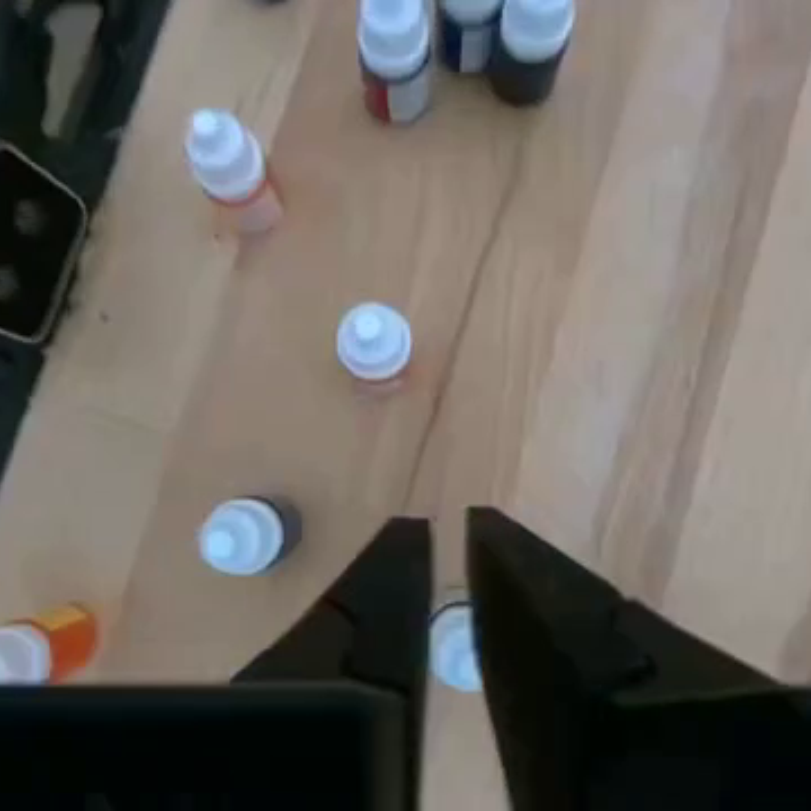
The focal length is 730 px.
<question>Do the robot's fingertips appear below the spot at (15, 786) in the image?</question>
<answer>no</answer>
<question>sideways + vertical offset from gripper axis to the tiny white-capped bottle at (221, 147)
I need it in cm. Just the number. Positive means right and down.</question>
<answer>-4.7, -5.3</answer>
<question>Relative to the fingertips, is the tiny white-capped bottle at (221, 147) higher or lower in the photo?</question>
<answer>higher</answer>
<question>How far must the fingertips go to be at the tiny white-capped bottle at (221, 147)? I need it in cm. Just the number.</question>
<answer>11.0</answer>
